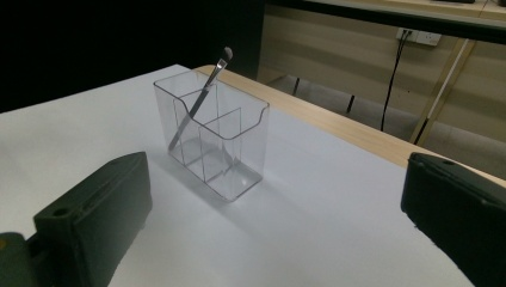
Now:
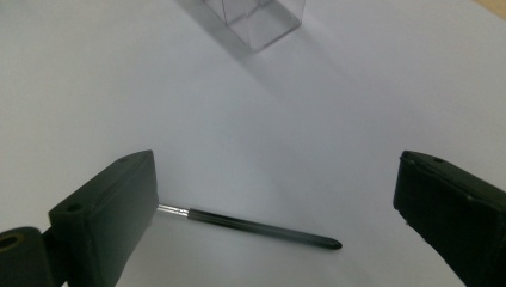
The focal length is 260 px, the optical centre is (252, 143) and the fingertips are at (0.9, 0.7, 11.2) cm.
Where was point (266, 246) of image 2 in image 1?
out of view
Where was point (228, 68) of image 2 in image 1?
[209, 217]
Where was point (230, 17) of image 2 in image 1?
[208, 177]
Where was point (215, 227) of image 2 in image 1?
out of view
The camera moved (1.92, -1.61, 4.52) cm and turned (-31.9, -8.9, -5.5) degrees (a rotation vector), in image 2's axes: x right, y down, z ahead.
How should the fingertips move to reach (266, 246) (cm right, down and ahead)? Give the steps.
In image 1: out of view, so can't triangulate
Estimated depth ≈ 16.9 cm
Right of the camera = (x − centre x) × depth ÷ focal length = (266 − 252) × 16.9 ÷ 260 = 0.9 cm
Down from the camera = (y − centre y) × depth ÷ focal length = (246 − 143) × 16.9 ÷ 260 = 6.7 cm
From the fingertips = (right, down, depth) − fingertips = (0.9, 6.7, 16.9) − (0.9, 0.7, 11.2) = (0.0, 6.0, 5.7) cm
Would closing now pinch that exact spot? no
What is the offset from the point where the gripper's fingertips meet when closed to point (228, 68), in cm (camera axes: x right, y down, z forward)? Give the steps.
In image 1: (209, 217)
Lens distortion: small
With the camera's turn undone = (209, 217) rotated by (31.9, 8.9, 5.5) degrees = (251, 66)
Shift in x = 251 − 228 = 23 px
Pixels from centre = 251 − 252 = -1 px
Depth = (focal length × move right − pixels from centre × move ahead) ÷ shift = (260 × 1.92 − (-1) × 4.52) ÷ 23 = (499.2 − (-4.52)) ÷ 23 = 503.72 ÷ 23 = 21.9 cm
Right of the camera = (x − centre x) × depth ÷ focal length = (228 − 252) × 21.9 ÷ 260 = -2.0 cm
Down from the camera = (y − centre y) × depth ÷ focal length = (68 − 143) × 21.9 ÷ 260 = -6.3 cm
From the fingertips = (right, down, depth) − fingertips = (-2.0, -6.3, 21.9) − (0.9, 0.7, 11.2) = (-2.9, -7.0, 10.7) cm
Would closing now pinch that exact spot? no
